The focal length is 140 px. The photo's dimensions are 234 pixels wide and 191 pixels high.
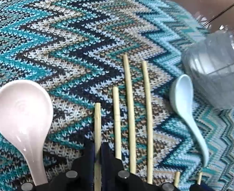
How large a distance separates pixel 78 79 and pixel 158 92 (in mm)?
94

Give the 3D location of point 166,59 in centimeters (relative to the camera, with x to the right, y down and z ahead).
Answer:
(7.1, -5.2, 19.3)

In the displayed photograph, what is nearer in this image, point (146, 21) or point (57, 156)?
point (57, 156)

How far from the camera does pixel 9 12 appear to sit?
117mm

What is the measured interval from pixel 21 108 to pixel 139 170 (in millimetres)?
123

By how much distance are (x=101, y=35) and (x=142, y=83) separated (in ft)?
0.235

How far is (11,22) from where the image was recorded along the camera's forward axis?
116 millimetres

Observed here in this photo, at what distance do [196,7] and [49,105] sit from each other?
93.2 centimetres

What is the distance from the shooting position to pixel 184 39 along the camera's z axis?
9.21 inches

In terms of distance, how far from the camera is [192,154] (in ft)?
0.561

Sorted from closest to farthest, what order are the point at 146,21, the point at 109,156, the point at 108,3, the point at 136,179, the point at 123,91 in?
the point at 136,179
the point at 109,156
the point at 123,91
the point at 108,3
the point at 146,21

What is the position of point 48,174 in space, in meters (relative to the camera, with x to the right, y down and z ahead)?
(-0.056, 0.066, 0.097)

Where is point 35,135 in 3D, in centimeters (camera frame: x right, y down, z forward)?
(-6.2, 3.0, 9.5)

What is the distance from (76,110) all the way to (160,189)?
0.304 ft

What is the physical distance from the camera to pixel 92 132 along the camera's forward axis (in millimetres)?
124

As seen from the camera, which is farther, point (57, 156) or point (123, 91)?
point (123, 91)

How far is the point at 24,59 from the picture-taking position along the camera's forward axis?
11.5 cm

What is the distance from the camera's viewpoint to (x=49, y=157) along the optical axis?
0.337 feet

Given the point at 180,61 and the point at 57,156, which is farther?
the point at 180,61

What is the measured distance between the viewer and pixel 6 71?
0.105 m

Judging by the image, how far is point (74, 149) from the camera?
11.4 cm

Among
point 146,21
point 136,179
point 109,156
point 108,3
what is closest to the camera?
point 136,179

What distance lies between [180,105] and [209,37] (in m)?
0.111
